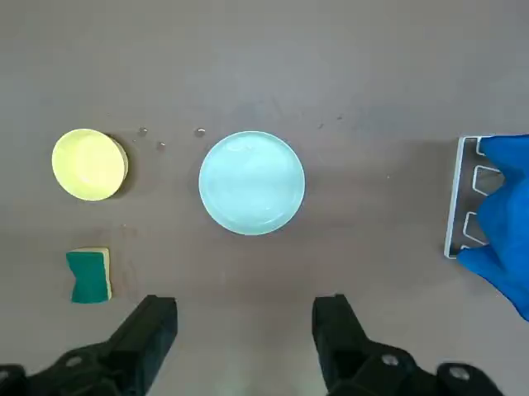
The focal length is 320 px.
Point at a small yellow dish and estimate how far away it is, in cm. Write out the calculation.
Position in the image: (88, 160)
Edges: (71, 194), (105, 135)
Size in pixels = sqrt((105 - 71)^2 + (194 - 135)^2) = 68 px
True size ≈ 11.6 cm
Depth = focal length * true size / size in pixels = 320 * 11.6 / 68 = 54.6 cm
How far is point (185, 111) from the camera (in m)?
0.55
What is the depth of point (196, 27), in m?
0.52
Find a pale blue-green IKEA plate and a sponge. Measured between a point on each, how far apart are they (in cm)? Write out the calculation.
Pale blue-green IKEA plate: at (252, 176), depth ≈ 57.0 cm
Sponge: at (88, 263), depth ≈ 58.4 cm
Offset in the image plane ≈ 34.1 cm
Depth offset = 58.4 - 57.0 = 1.4 cm
Straight-line distance = sqrt(offset in the image plane^2 + depth offset^2) = sqrt(34.1^2 + 1.4^2) = 34.1 cm
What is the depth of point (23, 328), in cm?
64.2
